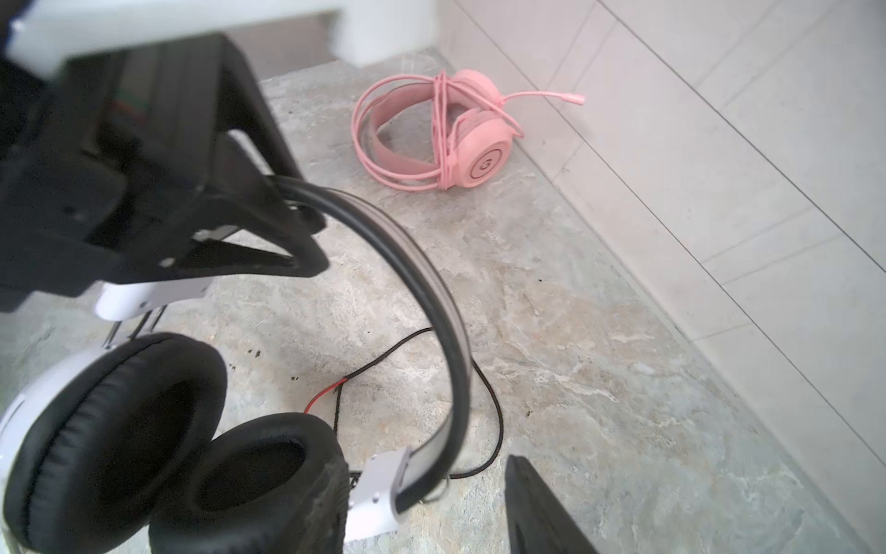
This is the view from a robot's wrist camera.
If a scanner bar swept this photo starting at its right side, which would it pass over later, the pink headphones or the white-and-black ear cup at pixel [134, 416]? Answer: the white-and-black ear cup
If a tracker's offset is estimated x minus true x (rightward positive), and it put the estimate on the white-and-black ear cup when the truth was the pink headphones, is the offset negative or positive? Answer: negative
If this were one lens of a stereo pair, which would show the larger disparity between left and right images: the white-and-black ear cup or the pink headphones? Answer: the white-and-black ear cup
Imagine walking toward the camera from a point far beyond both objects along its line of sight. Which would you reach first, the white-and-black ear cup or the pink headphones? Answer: the pink headphones
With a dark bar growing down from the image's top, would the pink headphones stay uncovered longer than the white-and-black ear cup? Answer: no
